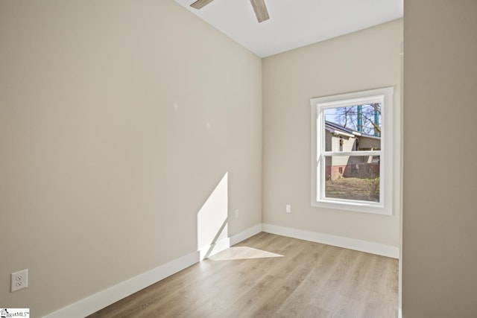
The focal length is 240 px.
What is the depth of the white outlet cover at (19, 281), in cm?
160.0
